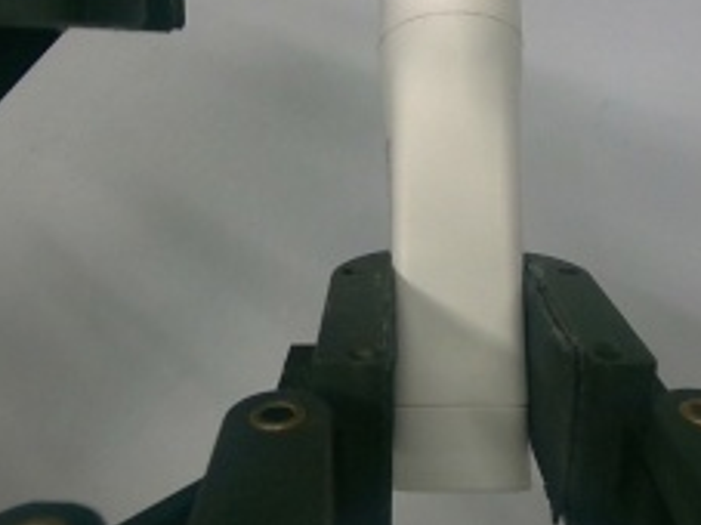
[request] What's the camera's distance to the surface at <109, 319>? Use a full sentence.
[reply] Seen from the camera, the surface at <109, 319> lies at a depth of 22.3 cm.
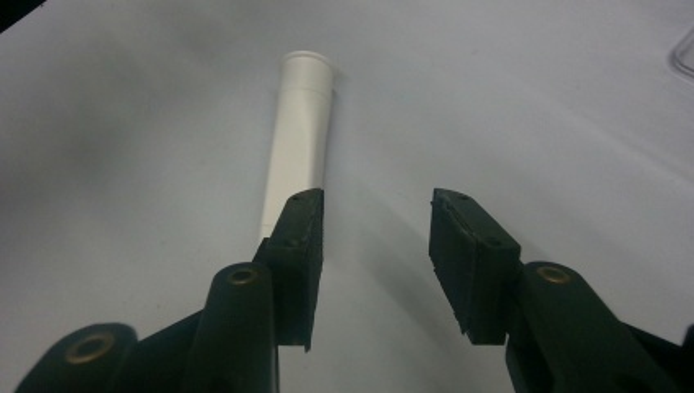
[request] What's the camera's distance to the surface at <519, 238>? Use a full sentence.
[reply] Seen from the camera, the surface at <519, 238> lies at a depth of 13.3 cm.
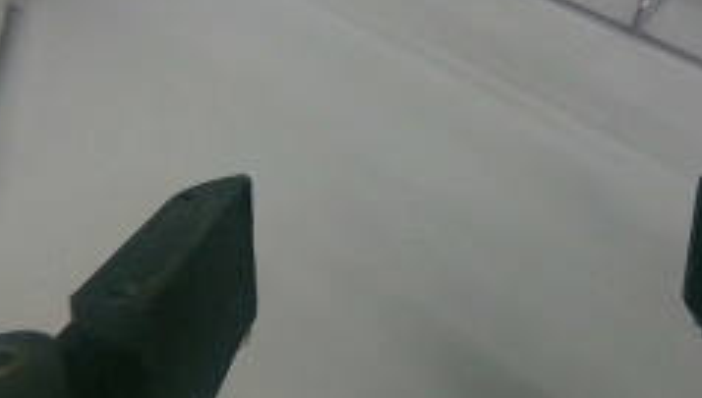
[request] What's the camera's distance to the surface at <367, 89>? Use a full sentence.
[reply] Seen from the camera, the surface at <367, 89> lies at a depth of 19.4 cm.
